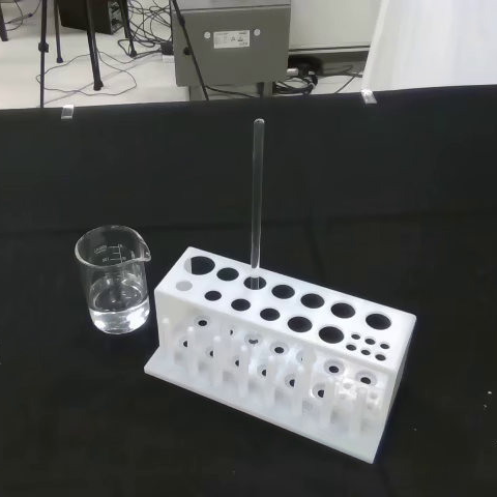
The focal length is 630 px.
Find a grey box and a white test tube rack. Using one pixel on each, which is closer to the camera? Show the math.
Grey box: pixel (232, 39), depth: about 245.4 cm
White test tube rack: pixel (280, 347), depth: about 55.8 cm
Depths: 55.8 < 245.4
Answer: white test tube rack
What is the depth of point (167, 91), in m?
2.75
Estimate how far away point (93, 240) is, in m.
0.66
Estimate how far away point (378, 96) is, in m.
1.07
